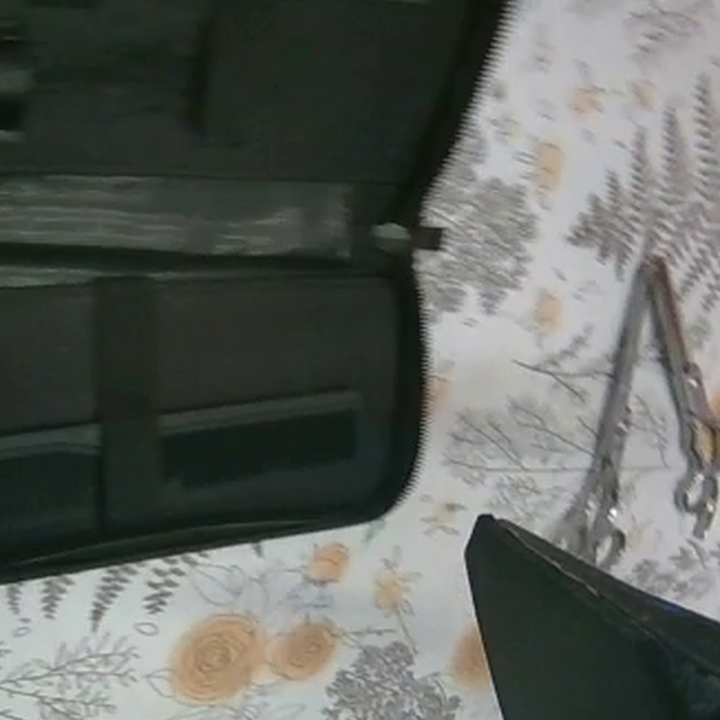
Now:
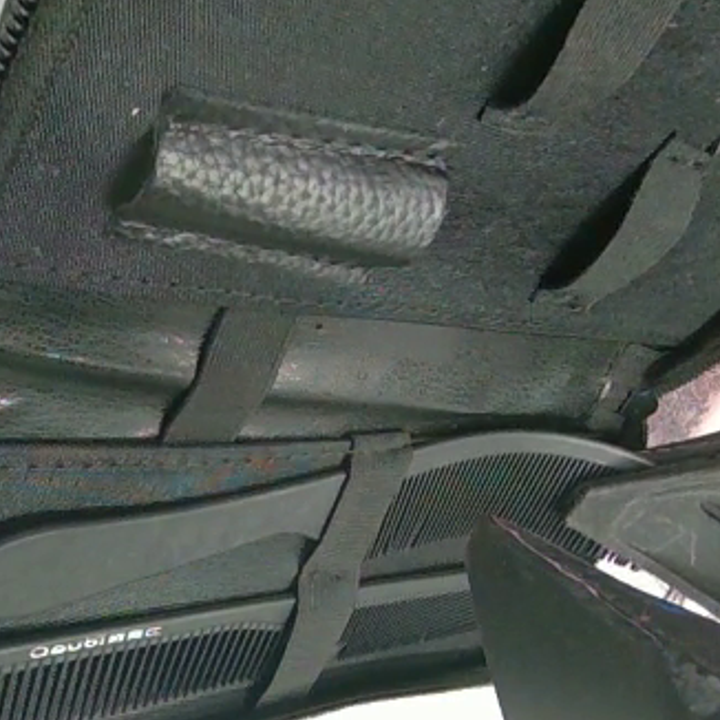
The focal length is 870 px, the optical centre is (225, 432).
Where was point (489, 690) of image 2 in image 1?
[405, 552]
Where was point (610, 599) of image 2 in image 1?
on the gripper
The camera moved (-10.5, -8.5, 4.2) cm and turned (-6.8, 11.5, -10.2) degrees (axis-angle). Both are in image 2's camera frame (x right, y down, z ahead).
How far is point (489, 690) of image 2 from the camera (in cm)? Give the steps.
In image 1: (405, 552)
Lens distortion: small
Corrected for the turn = (405, 552) rotated by (6.8, -11.5, 10.2) degrees = (213, 461)
Disparity in x = 213 - 489 = -276 px
Pixels from centre = 213 - 225 = -12 px
Depth = (focal length · move right - pixels from centre · move ahead) / disparity = (870 · (-10.5) - (-12) · 4.2) / (-276) = (-9135 - (-50.4)) / (-276) = -9084.6 / (-276) = 32.9 cm
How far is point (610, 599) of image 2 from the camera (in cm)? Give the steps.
In image 1: it moves with the camera, so can't triangulate
Depth by eye ≈ 10.3 cm
